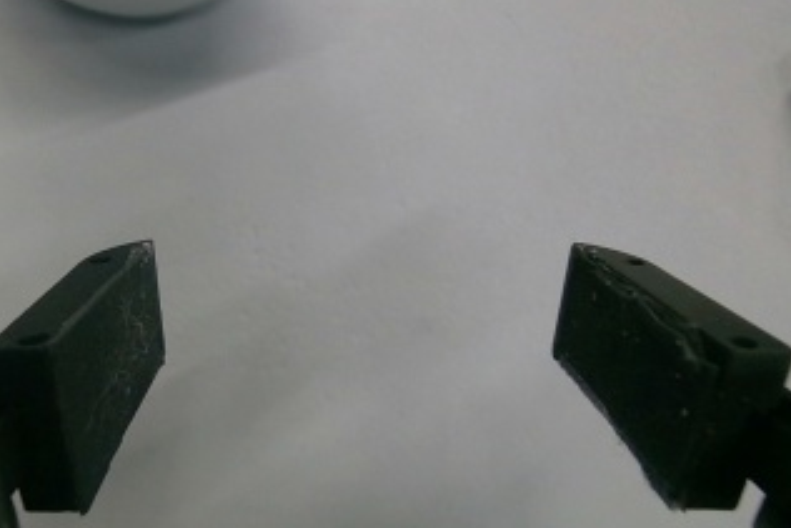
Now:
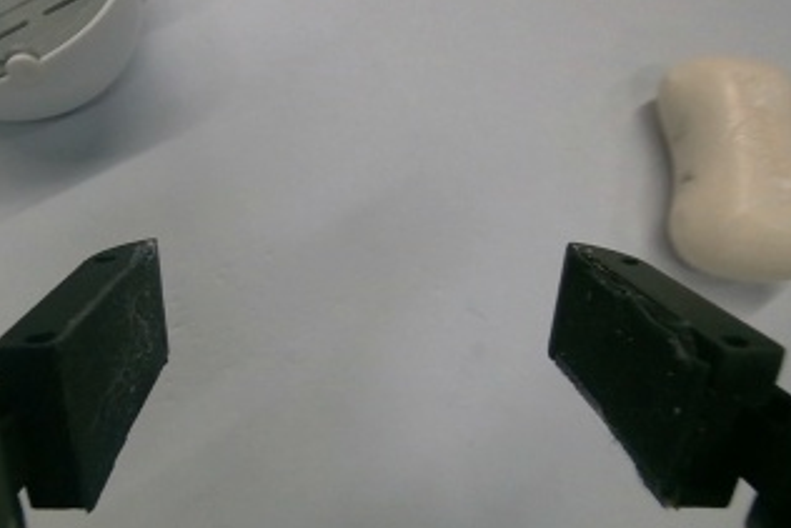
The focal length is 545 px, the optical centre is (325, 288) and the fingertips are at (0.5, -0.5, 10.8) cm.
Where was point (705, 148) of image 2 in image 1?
out of view
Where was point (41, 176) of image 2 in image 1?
[123, 90]
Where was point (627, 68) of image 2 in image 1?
[775, 50]
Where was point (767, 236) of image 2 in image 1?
out of view
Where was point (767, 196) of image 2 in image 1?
out of view
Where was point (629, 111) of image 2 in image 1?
[781, 94]
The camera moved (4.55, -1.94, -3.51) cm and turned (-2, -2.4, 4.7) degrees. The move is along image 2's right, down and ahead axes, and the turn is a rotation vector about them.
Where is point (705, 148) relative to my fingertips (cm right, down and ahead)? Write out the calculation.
Same point in image 1: out of view, so can't triangulate
Depth by eye ≈ 20.2 cm
Right of the camera = (x - centre x) × depth / focal length = (705 - 325) × 20.2 / 545 = 14.1 cm
Down from the camera = (y - centre y) × depth / focal length = (148 - 288) × 20.2 / 545 = -5.2 cm
From the fingertips = (right, down, depth) - fingertips = (14.1, -5.2, 20.2) - (0.5, -0.5, 10.8) = (13.6, -4.7, 9.4) cm
Would closing now pinch that exact spot? no
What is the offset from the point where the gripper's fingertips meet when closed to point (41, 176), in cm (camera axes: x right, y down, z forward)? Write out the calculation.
Same point in image 1: (123, 90)
Lens distortion: small
Without the rotation = (123, 90) rotated by (2, 2.4, -4.7) degrees = (130, 88)
Parallax in x = 130 - 41 = 89 px
Pixels from centre = 130 - 325 = -195 px
Depth = (focal length × move right - pixels from centre × move ahead) / parallax = (545 × 4.55 - (-195) × (-3.51)) / 89 = (2479.75 - 684.45) / 89 = 1795.3 / 89 = 20.2 cm
Right of the camera = (x - centre x) × depth / focal length = (41 - 325) × 20.2 / 545 = -10.5 cm
Down from the camera = (y - centre y) × depth / focal length = (176 - 288) × 20.2 / 545 = -4.2 cm
From the fingertips = (right, down, depth) - fingertips = (-10.5, -4.2, 20.2) - (0.5, -0.5, 10.8) = (-11.0, -3.7, 9.4) cm
Would closing now pinch that exact spot? no
